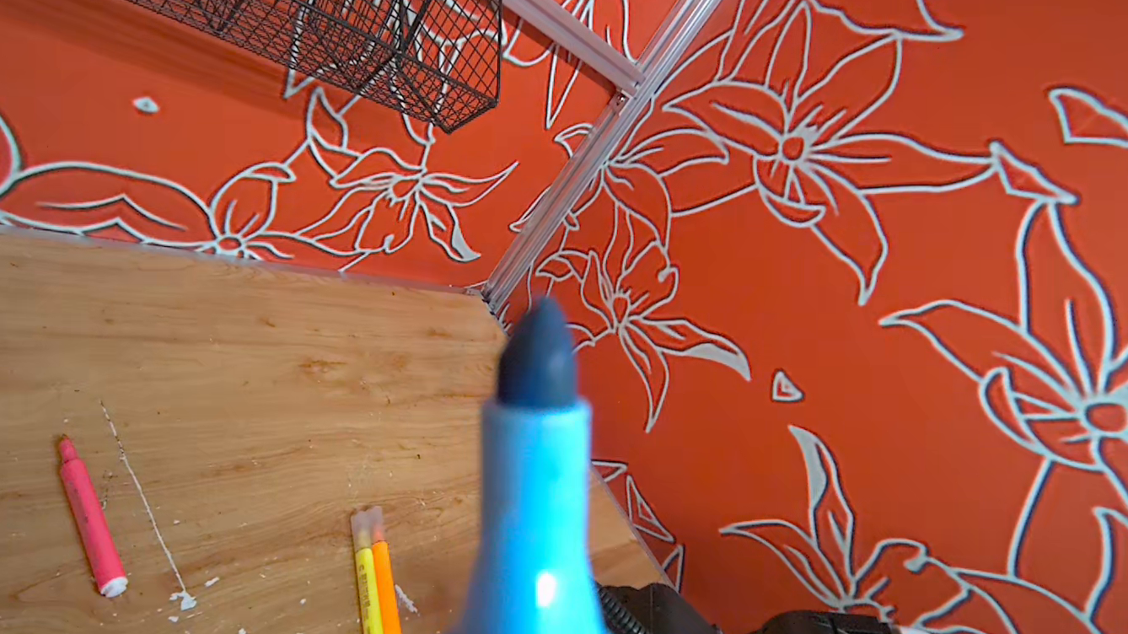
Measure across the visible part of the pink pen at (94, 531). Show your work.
Physical size ≈ 12.1 cm
Opposite edges: (62, 438), (117, 595)
Size in pixels = sqrt((117 - 62)^2 + (595 - 438)^2) = 166 px
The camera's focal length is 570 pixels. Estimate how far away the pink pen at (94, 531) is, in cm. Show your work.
Distance = focal length * physical size / size in pixels = 570 * 12.1 / 166 = 41.5 cm
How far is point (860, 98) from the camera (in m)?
0.667
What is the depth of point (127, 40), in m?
0.492
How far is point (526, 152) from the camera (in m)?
0.840
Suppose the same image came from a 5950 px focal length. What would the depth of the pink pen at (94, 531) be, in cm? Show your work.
Distance = focal length * physical size / size in pixels = 5950 * 12.1 / 166 = 433.7 cm
